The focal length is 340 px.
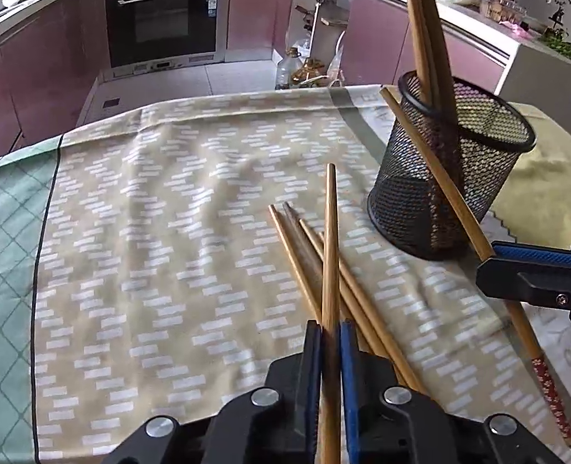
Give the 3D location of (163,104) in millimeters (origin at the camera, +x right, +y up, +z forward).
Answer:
(-121, 123, 302)

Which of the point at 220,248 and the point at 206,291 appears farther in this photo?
the point at 220,248

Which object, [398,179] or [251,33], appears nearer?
[398,179]

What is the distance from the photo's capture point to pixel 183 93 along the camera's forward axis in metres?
1.89

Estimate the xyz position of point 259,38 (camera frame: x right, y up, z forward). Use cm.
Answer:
(-22.1, 139.6, 219.6)

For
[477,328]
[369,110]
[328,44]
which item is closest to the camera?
[477,328]

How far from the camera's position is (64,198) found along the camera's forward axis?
8.88 inches

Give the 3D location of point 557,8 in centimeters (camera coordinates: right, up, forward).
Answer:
(357.2, 318.0, 277.2)

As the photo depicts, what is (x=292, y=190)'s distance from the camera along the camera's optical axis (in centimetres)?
24.7

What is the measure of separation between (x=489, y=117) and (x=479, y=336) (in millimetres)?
149

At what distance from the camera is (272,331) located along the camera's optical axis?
0.17m

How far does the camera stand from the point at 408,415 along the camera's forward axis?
68 millimetres

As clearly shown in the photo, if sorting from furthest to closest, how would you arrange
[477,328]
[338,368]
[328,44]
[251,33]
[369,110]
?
[251,33]
[328,44]
[369,110]
[477,328]
[338,368]

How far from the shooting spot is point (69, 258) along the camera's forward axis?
190 millimetres

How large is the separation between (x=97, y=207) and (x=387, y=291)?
0.677 feet

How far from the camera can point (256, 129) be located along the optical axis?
0.30 m

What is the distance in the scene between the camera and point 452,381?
0.16 metres

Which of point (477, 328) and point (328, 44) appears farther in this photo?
point (328, 44)

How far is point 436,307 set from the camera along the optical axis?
188mm

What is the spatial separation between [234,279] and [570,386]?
0.23m

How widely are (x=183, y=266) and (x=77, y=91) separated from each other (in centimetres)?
191.8

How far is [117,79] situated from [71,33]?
693 millimetres

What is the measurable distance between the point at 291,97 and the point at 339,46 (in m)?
1.39
